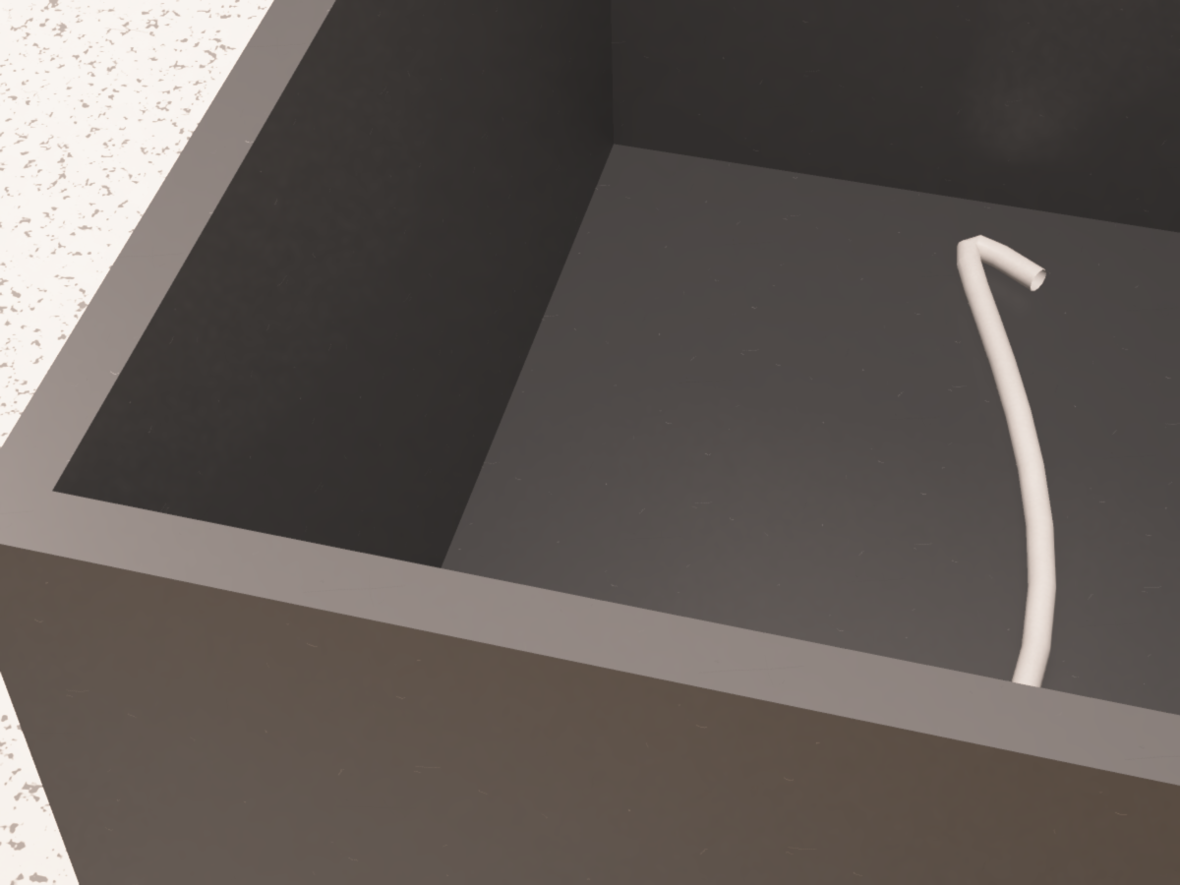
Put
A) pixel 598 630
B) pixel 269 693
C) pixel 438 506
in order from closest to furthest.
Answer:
pixel 598 630 < pixel 269 693 < pixel 438 506

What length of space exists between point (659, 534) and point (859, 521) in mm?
46

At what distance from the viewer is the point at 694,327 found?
0.544 meters

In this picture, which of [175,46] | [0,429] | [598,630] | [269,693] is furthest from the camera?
[175,46]

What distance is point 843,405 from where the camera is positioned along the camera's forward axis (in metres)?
0.525

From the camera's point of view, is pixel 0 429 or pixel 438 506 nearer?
pixel 438 506

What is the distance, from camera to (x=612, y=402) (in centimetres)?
52.7

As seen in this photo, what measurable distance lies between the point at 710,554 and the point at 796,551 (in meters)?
0.020

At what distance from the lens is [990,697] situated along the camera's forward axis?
0.860 feet

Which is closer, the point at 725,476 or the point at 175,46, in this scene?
the point at 725,476

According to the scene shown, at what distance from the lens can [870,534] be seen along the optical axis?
0.497 metres

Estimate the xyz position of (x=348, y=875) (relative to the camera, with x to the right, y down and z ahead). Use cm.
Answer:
(-3.5, 6.4, 32.2)

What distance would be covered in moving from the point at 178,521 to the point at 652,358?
0.264 m

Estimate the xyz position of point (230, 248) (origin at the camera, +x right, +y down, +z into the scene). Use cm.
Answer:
(-5.5, -3.0, 33.4)

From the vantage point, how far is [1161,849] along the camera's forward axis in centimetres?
26.3

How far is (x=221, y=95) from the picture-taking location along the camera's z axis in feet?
1.127

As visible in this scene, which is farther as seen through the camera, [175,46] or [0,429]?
[175,46]

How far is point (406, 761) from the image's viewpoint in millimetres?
294

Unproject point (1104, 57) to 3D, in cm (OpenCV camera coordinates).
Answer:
(12.5, -9.3, 53.1)

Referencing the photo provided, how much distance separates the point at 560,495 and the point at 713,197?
0.363 ft

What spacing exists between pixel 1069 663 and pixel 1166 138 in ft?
0.485

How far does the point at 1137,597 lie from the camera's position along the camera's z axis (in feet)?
1.586

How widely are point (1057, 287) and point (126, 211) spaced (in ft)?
0.802
